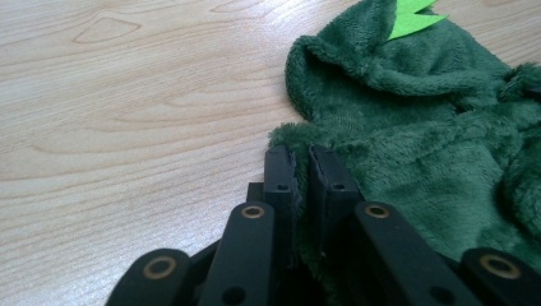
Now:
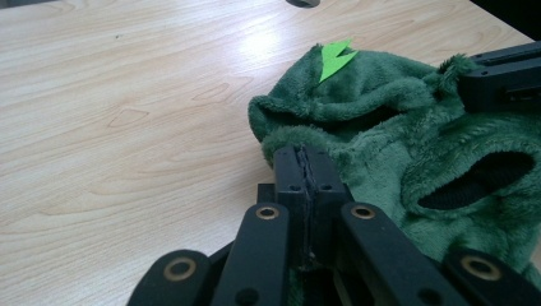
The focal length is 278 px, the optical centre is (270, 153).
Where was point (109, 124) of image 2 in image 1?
[75, 38]
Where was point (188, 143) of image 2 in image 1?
[200, 78]
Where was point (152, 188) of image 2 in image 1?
[136, 147]
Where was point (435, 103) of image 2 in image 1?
moved
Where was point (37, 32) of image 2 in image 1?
out of view
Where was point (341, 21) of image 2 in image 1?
out of view
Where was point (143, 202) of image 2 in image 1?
[119, 170]
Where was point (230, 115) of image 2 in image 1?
[270, 39]
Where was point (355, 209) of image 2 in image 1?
on the gripper
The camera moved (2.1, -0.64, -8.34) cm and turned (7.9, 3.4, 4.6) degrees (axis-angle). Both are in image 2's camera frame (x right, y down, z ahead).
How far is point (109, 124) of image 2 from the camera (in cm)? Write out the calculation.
Match in image 1: (75, 38)
Lens distortion: small
With the camera's turn undone = (75, 38) rotated by (-7.9, -3.4, -4.6) degrees = (51, 93)
Shift in x = 51 - 109 = -58 px
Pixels from centre = 51 - 270 = -219 px
Depth = (focal length · move right - pixels from centre · move ahead) / shift = (278 · 2.1 - (-219) · (-8.34)) / (-58) = (583.8 - 1826.46) / (-58) = -1242.66 / (-58) = 21.4 cm
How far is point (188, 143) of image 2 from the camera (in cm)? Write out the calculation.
Match in image 1: (200, 78)
Lens distortion: small
With the camera's turn undone = (200, 78) rotated by (-7.9, -3.4, -4.6) degrees = (180, 123)
Shift in y = 123 - 143 = -20 px
Pixels from centre = 123 - 153 = -30 px
Depth = (focal length · move down - pixels from centre · move ahead) / shift = (278 · (-0.64) - (-30) · (-8.34)) / (-20) = (-177.92 - 250.2) / (-20) = -428.12 / (-20) = 21.4 cm
